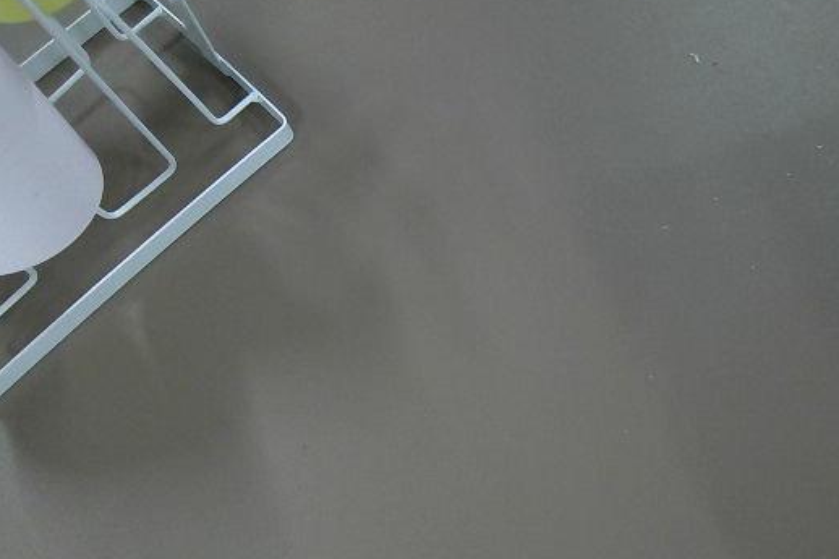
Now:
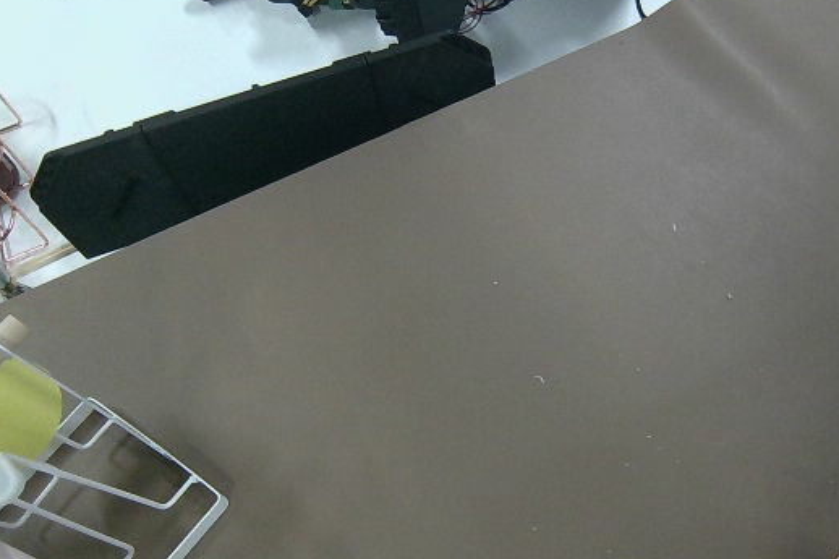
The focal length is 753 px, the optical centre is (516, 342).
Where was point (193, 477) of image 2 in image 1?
[254, 94]
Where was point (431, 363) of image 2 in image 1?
[560, 16]
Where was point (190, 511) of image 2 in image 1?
[245, 137]
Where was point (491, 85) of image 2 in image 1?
out of view
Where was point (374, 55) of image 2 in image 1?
out of view
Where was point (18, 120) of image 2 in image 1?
out of view
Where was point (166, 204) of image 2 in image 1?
out of view
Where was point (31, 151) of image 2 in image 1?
out of view
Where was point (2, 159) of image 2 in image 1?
out of view
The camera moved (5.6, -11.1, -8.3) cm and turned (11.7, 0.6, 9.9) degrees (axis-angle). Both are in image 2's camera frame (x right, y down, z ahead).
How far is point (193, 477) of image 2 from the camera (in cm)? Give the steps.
Match in image 1: (254, 94)
Lens distortion: small
Corrected for the turn = (254, 94) rotated by (-11.7, -0.6, -9.9) degrees = (231, 301)
Disparity in y = 301 - 477 = -176 px
Pixels from centre = 301 - 342 = -41 px
Depth = (focal length * move down - pixels from centre * move ahead) / disparity = (753 * (-11.1) - (-41) * (-8.3)) / (-176) = (-8358.3 - 340.3) / (-176) = -8698.6 / (-176) = 49.4 cm
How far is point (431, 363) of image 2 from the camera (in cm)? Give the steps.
Match in image 1: (560, 16)
Lens distortion: small
Corrected for the turn = (560, 16) rotated by (-11.7, -0.6, -9.9) degrees = (509, 183)
Disparity in y = 183 - 363 = -180 px
Pixels from centre = 183 - 342 = -159 px
Depth = (focal length * move down - pixels from centre * move ahead) / disparity = (753 * (-11.1) - (-159) * (-8.3)) / (-180) = (-8358.3 - 1319.7) / (-180) = -9678 / (-180) = 53.8 cm
